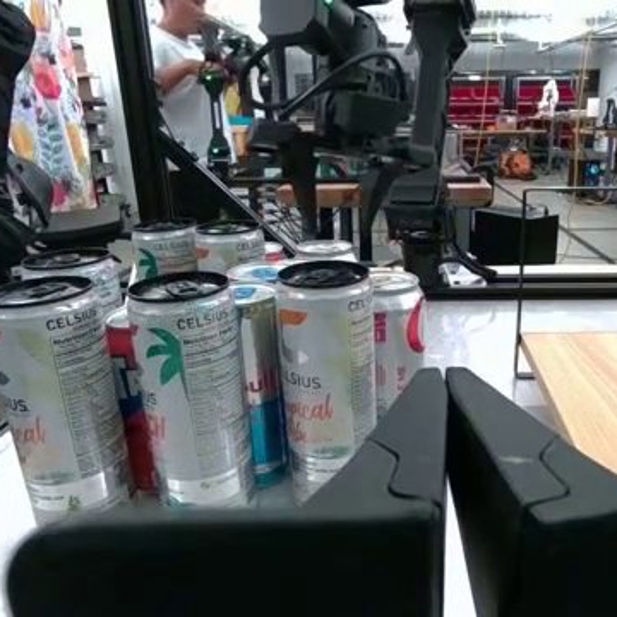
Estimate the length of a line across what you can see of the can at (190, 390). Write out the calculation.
True span ≈ 5.4 cm
Edges: (142, 396), (242, 385)
Span in pixels = √((242 - 142)² + (396 - 385)²) = 101 px
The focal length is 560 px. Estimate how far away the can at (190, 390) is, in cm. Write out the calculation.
Distance = focal length · true span / span in pixels = 560 · 5.4 / 101 = 29.9 cm
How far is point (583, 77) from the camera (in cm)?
421.9
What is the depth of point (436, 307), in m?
0.76
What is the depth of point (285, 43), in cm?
46.1
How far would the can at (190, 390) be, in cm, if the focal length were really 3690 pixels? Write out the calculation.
Distance = focal length · true span / span in pixels = 3690 · 5.4 / 101 = 197.3 cm
